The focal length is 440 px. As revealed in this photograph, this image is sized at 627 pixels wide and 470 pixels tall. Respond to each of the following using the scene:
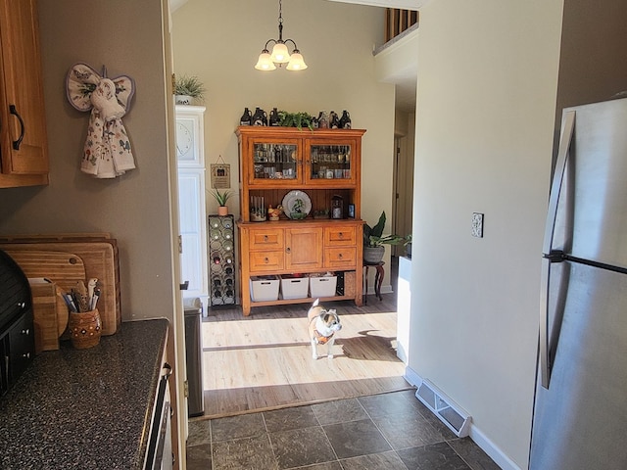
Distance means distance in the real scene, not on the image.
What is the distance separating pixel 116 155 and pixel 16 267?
45 centimetres

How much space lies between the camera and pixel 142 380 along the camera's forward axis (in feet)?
3.79

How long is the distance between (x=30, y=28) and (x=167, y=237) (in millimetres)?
744

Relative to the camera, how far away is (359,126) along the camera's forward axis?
497 cm

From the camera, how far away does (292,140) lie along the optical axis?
448 cm

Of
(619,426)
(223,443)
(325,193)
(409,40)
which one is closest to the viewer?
(619,426)

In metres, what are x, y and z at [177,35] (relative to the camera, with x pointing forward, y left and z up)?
(4.36, 1.36, 1.99)

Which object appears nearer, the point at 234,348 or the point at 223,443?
the point at 223,443

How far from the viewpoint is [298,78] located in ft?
15.6

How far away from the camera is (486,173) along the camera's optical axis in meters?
2.14

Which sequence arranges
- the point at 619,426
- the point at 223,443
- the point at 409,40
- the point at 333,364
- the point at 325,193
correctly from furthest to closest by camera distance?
the point at 325,193
the point at 409,40
the point at 333,364
the point at 223,443
the point at 619,426

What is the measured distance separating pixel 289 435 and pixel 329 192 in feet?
10.1

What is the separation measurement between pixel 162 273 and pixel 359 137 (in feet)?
11.3

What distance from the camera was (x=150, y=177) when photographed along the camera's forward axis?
151 cm

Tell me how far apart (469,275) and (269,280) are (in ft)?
8.42

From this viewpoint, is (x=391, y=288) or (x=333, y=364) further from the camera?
(x=391, y=288)

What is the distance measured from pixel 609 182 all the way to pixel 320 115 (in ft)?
11.9

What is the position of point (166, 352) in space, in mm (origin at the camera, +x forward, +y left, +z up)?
(1563, 528, -419)

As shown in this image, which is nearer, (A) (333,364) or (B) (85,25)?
(B) (85,25)

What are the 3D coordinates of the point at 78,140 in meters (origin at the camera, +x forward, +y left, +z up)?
(1.44, 0.77, 0.31)

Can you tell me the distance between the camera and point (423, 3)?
259cm

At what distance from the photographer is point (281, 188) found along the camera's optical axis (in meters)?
4.59

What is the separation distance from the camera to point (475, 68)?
7.20ft
